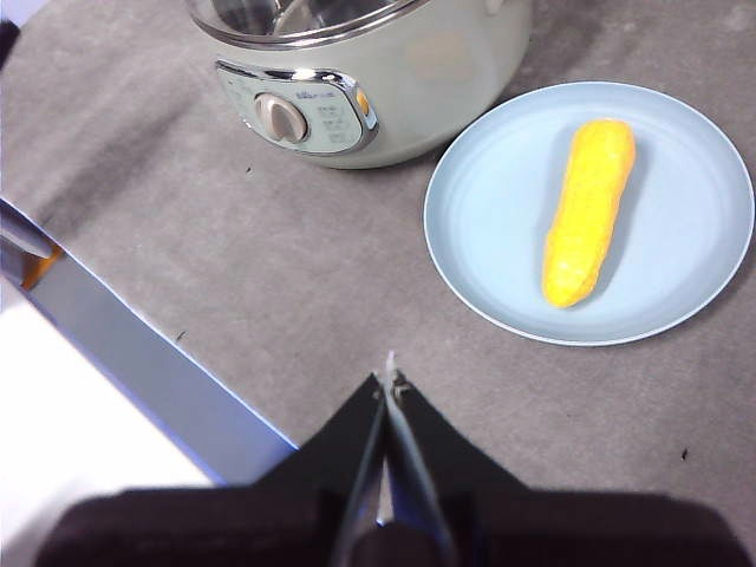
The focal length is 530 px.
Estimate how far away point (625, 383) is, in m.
0.311
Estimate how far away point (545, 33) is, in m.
0.446
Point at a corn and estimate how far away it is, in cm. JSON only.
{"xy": [603, 154], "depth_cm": 33.5}
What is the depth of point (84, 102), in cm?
58.3
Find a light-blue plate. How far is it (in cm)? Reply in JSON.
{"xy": [683, 227], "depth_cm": 33.8}
